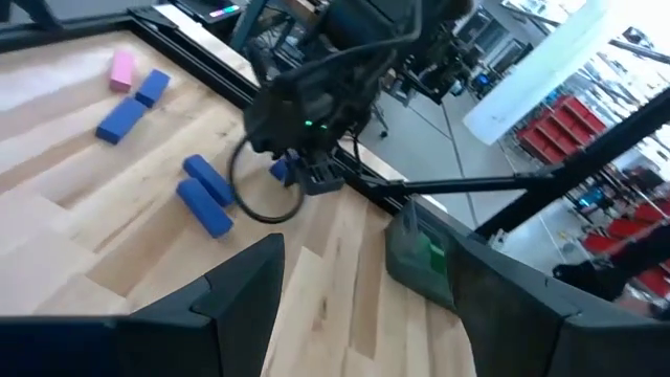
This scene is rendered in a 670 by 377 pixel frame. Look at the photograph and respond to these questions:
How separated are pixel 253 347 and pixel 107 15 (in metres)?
0.629

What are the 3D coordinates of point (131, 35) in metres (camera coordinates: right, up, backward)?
(-0.333, 0.253, -0.544)

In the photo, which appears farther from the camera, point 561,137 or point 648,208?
point 561,137

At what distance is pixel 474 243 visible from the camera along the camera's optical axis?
9.8 centimetres

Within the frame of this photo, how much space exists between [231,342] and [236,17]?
2034 millimetres

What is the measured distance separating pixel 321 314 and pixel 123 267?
0.215 metres

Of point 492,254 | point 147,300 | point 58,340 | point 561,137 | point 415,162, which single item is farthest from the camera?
point 561,137

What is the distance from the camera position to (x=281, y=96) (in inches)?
14.18

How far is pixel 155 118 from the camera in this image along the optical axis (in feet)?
1.489

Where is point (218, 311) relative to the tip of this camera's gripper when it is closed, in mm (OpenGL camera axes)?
(-31, -2, 50)

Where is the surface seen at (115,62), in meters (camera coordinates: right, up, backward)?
(-0.306, 0.179, -0.464)

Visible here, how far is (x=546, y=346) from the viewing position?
6.2 centimetres

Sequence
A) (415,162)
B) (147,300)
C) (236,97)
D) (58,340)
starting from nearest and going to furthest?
(58,340) → (147,300) → (236,97) → (415,162)

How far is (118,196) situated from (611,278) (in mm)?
851

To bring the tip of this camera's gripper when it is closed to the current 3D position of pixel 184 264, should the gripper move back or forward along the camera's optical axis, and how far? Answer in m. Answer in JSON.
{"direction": "forward", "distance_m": 0.232}

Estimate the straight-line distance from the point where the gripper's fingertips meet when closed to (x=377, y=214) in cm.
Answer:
52.8

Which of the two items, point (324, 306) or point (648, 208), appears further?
point (648, 208)

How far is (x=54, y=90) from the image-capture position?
38.5 cm

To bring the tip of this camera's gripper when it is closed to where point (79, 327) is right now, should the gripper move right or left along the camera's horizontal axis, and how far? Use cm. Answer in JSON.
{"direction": "left", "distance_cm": 3.6}

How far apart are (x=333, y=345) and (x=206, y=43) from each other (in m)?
0.609

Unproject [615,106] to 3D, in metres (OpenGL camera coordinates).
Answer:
(3.543, 1.087, -4.279)

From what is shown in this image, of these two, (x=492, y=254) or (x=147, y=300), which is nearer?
(x=492, y=254)

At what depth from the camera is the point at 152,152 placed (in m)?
0.413

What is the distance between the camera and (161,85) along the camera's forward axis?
1.593 feet

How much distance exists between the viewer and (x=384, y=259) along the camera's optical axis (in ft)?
1.809

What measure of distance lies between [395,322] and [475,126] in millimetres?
4563

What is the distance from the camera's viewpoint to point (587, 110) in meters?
4.367
